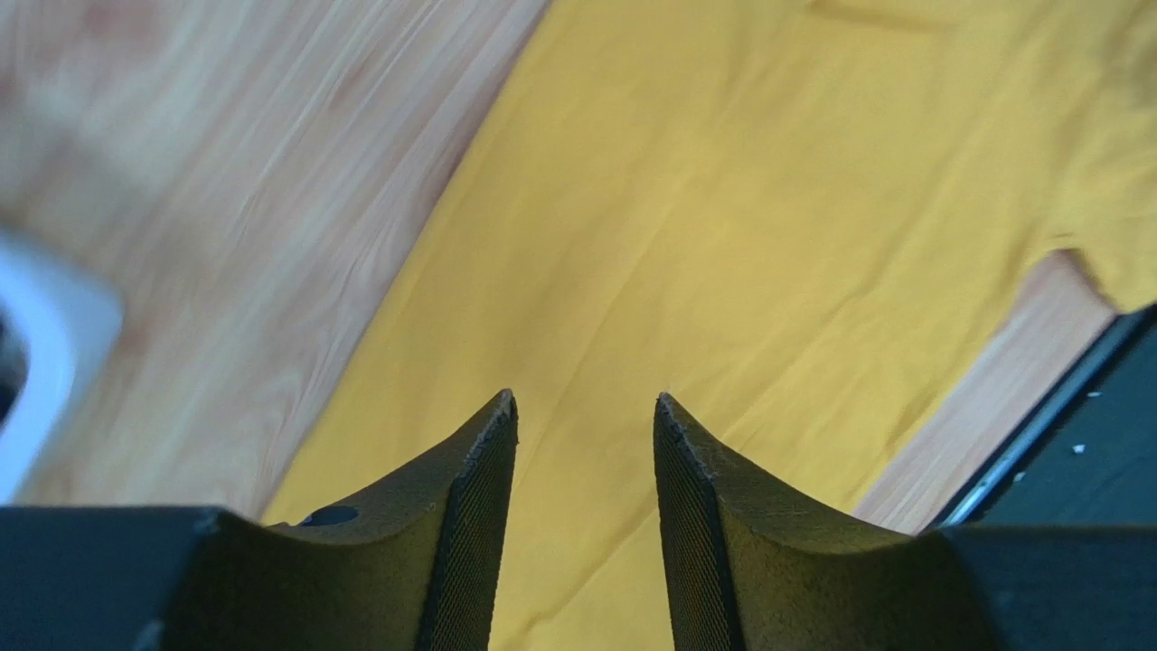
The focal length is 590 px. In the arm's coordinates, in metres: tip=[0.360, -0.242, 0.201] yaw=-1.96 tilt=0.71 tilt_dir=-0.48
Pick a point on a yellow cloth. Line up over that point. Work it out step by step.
Yellow cloth: at (773, 179)
Where the gripper would land: (561, 308)
Gap right in the picture ≈ 0.120 m
Gap up in the picture ≈ 0.073 m
Picture right, in the arm's axes = (cos(yaw), sin(yaw)) = (cos(-1.96), sin(-1.96)) = (-0.379, -0.925)
Picture up, in the arm's axes = (-sin(yaw), cos(yaw)) = (0.925, -0.379)
Move = gap right × picture right + gap up × picture up = 0.120 × (-0.379, -0.925) + 0.073 × (0.925, -0.379) = (0.022, -0.139) m
Goal = tip + move = (0.360, -0.242) + (0.022, -0.139) = (0.382, -0.381) m
Length of the move = √(0.022² + (-0.139)²) = 0.141 m
Lined up already (within 0.02 m)? 0.141 ≥ 0.02, so no
